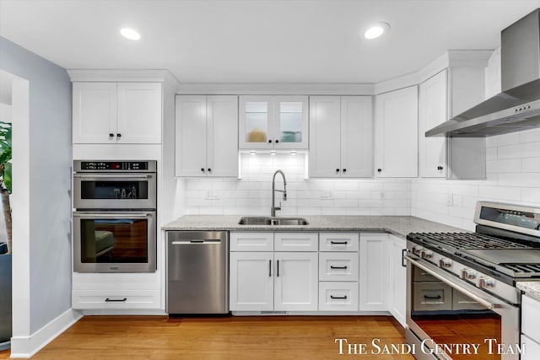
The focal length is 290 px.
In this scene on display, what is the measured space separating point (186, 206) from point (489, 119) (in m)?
2.90

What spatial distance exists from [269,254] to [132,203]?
1.36 meters

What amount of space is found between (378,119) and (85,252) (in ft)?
10.3

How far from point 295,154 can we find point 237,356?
2.07 meters

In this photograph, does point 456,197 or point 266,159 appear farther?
point 266,159

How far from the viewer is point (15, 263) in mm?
2260

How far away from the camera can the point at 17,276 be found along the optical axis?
7.42 ft

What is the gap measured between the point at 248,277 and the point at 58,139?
2.10 metres

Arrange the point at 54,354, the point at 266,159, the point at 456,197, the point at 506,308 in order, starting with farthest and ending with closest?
the point at 266,159
the point at 456,197
the point at 54,354
the point at 506,308

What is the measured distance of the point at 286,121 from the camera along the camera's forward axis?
10.2 feet

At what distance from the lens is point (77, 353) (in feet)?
7.39

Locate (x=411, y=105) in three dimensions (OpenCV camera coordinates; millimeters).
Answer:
(1348, -708, 2773)

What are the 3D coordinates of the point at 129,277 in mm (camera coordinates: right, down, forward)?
(-1306, 910, 2703)

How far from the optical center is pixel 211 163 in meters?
3.08

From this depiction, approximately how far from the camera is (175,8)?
1.71m

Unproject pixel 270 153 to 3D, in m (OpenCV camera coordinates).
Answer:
(0.00, -0.30, 3.33)

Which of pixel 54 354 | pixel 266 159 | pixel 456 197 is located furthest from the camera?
pixel 266 159

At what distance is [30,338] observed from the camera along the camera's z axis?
2.25 m

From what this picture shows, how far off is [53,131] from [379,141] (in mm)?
3032

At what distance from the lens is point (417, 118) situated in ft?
9.00

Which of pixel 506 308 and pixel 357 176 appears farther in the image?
pixel 357 176

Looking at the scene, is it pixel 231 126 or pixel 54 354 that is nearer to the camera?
pixel 54 354

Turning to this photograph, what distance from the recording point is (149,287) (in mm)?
2709
